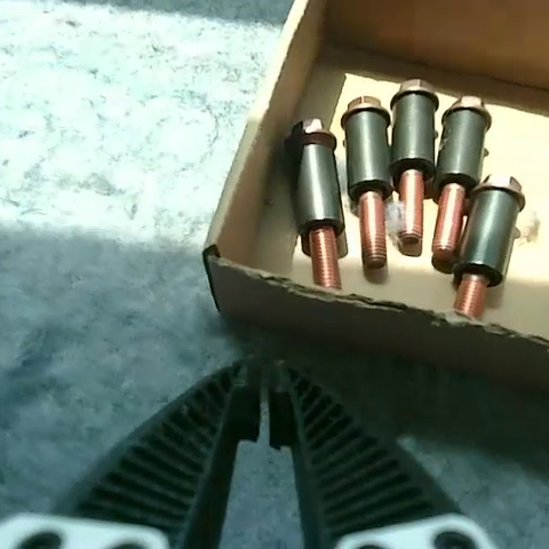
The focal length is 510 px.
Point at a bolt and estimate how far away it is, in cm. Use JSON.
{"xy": [486, 246], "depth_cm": 18.6}
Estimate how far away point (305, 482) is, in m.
0.090
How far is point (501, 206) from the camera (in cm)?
19.3
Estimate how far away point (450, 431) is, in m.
0.174
